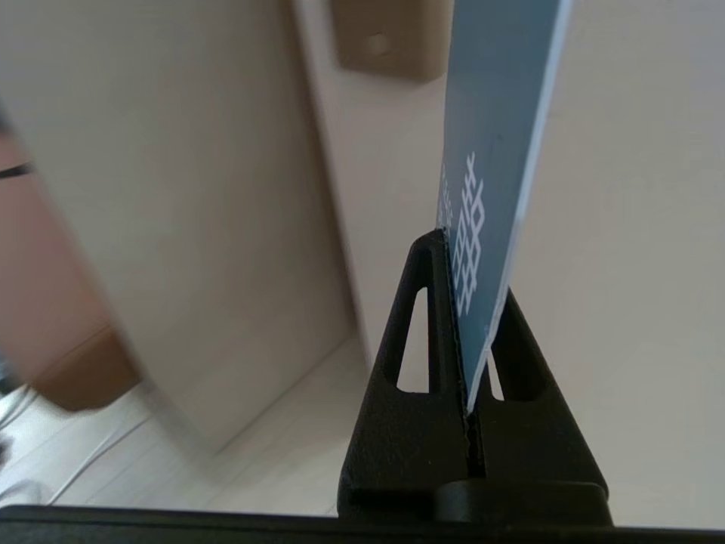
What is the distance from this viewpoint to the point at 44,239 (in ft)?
2.99

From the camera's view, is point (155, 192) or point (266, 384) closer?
point (155, 192)

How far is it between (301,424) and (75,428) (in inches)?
21.20

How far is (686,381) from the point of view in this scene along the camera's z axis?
36.9 centimetres

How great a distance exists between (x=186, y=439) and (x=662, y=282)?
1.04 m

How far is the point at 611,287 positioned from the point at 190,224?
1.997 feet

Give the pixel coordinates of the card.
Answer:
(490, 174)

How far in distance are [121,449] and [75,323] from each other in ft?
1.59

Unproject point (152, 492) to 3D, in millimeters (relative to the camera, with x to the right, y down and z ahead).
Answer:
(-430, 454, 1044)

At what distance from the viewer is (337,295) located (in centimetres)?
110.8

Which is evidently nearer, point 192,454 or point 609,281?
point 609,281

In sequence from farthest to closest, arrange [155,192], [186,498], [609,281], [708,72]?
1. [186,498]
2. [155,192]
3. [609,281]
4. [708,72]

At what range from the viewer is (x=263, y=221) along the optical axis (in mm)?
856

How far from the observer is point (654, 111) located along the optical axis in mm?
247

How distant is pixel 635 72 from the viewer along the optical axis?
0.24 m

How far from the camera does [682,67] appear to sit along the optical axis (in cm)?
22.6

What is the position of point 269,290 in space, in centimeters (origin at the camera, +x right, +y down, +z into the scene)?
(-17.2, 3.4, 94.1)

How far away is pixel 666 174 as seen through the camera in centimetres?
26.6
